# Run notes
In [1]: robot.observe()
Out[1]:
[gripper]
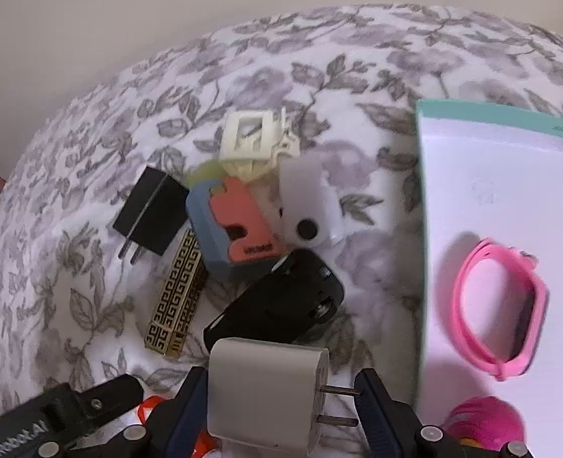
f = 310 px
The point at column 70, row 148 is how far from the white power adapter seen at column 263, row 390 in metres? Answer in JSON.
{"answer_m": 0.488}
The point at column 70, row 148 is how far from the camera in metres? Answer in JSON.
{"answer_m": 0.398}
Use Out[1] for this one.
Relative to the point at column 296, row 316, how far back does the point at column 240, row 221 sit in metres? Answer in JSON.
{"answer_m": 0.037}
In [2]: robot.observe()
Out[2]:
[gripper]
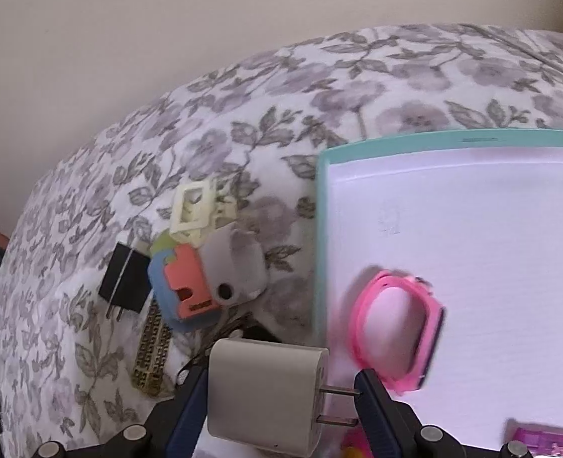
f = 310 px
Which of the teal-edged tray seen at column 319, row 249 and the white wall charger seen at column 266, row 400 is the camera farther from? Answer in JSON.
{"answer": "teal-edged tray"}
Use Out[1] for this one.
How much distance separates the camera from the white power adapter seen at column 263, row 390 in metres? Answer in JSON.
{"answer_m": 0.093}
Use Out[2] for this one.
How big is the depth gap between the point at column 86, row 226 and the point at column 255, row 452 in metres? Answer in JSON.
{"answer_m": 0.220}
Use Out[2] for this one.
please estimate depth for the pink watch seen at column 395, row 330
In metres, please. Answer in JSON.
{"answer_m": 0.157}
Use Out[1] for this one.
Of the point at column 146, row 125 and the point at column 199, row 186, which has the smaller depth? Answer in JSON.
{"answer": "point at column 199, row 186"}
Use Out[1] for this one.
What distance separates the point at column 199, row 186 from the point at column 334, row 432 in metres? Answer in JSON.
{"answer_m": 0.158}
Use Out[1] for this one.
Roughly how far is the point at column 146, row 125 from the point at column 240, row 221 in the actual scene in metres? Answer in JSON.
{"answer_m": 0.227}
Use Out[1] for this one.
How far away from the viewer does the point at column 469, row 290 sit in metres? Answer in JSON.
{"answer_m": 0.131}
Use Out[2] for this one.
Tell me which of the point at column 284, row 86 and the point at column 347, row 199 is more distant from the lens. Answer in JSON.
{"answer": "point at column 284, row 86"}
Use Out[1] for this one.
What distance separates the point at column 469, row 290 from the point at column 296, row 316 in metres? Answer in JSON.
{"answer_m": 0.088}
